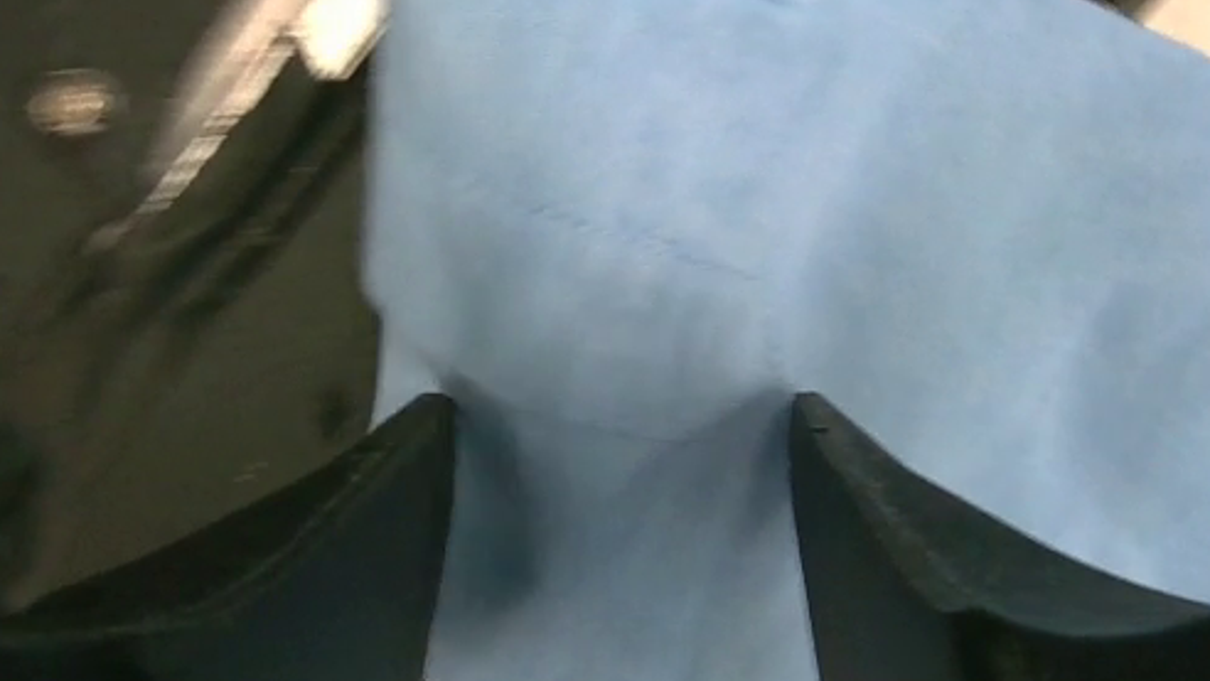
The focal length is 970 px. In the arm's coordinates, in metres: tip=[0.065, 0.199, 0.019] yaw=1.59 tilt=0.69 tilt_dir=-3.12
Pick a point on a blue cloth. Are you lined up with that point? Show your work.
Blue cloth: pixel (731, 143)
Spot straight below the gripper: (619, 417)
Error right in the image ≈ 0.018 m
Error up in the image ≈ 0.042 m
Image right, in the arm's axes = (cos(yaw), sin(yaw)) = (cos(1.59), sin(1.59)) = (-0.019, 1.000)
Image up, in the arm's axes = (-sin(yaw), cos(yaw)) = (-1.000, -0.019)
Move = error right × image right + error up × image up = 0.018 × (-0.019, 1.000) + 0.042 × (-1.000, -0.019) = (-0.042, 0.017) m
New position = tip + move = (0.065, 0.199) + (-0.042, 0.017) = (0.023, 0.216) m
Distance to move = √((-0.042)² + 0.017²) = 0.045 m
Lined up (within 0.02 m)? 0.045 ≥ 0.02, so no
